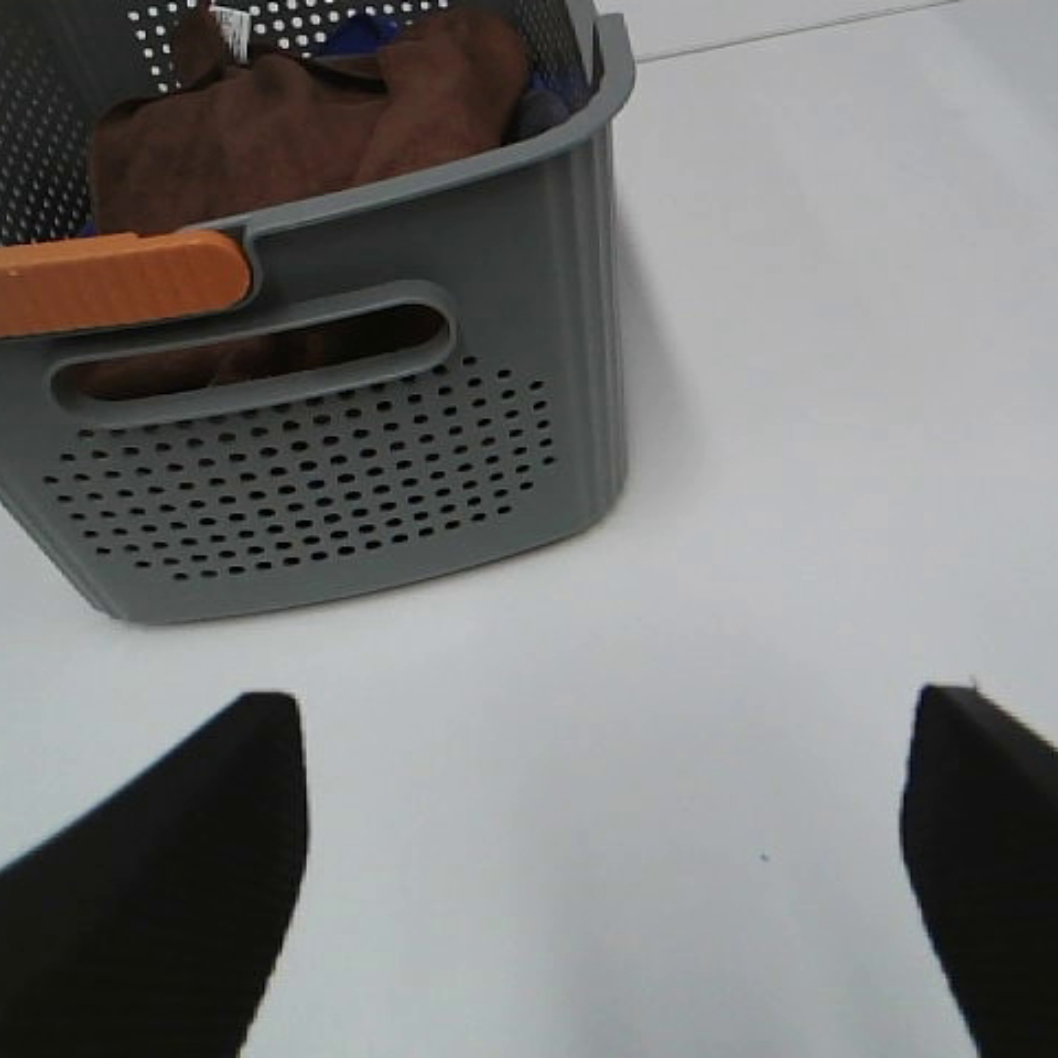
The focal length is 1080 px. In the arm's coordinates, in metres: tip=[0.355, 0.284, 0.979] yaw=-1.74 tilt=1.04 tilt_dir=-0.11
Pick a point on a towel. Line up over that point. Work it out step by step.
Towel: at (298, 133)
Spot straight below the gripper: below the picture
Offset right in the picture ≈ -0.139 m
Offset up in the picture ≈ 0.351 m
Picture right, in the arm's axes = (cos(yaw), sin(yaw)) = (cos(-1.74), sin(-1.74)) = (-0.168, -0.986)
Picture up, in the arm's axes = (-sin(yaw), cos(yaw)) = (0.986, -0.168)
Move = offset right × picture right + offset up × picture up = -0.139 × (-0.168, -0.986) + 0.351 × (0.986, -0.168) = (0.369, 0.078) m
Goal = tip + move = (0.355, 0.284) + (0.369, 0.078) = (0.724, 0.362) m
Length of the move = √(0.369² + 0.078²) = 0.377 m
Lined up already (within 0.02 m)? 0.377 ≥ 0.02, so no
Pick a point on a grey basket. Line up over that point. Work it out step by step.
Grey basket: at (342, 463)
Spot straight below the gripper: below the picture
Offset right in the picture ≈ -0.104 m
Offset up in the picture ≈ 0.190 m
Picture right, in the arm's axes = (cos(yaw), sin(yaw)) = (cos(-1.74), sin(-1.74)) = (-0.168, -0.986)
Picture up, in the arm's axes = (-sin(yaw), cos(yaw)) = (0.986, -0.168)
Move = offset right × picture right + offset up × picture up = -0.104 × (-0.168, -0.986) + 0.190 × (0.986, -0.168) = (0.205, 0.071) m
Goal = tip + move = (0.355, 0.284) + (0.205, 0.071) = (0.560, 0.355) m
Length of the move = √(0.205² + 0.071²) = 0.217 m
Lined up already (within 0.02 m)? 0.217 ≥ 0.02, so no
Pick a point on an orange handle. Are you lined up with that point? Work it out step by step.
Orange handle: at (78, 283)
Spot straight below the gripper: below the picture
Offset right in the picture ≈ -0.145 m
Offset up in the picture ≈ 0.172 m
Picture right, in the arm's axes = (cos(yaw), sin(yaw)) = (cos(-1.74), sin(-1.74)) = (-0.168, -0.986)
Picture up, in the arm's axes = (-sin(yaw), cos(yaw)) = (0.986, -0.168)
Move = offset right × picture right + offset up × picture up = -0.145 × (-0.168, -0.986) + 0.172 × (0.986, -0.168) = (0.194, 0.114) m
Goal = tip + move = (0.355, 0.284) + (0.194, 0.114) = (0.549, 0.398) m
Length of the move = √(0.194² + 0.114²) = 0.225 m
Lined up (within 0.02 m)? 0.225 ≥ 0.02, so no
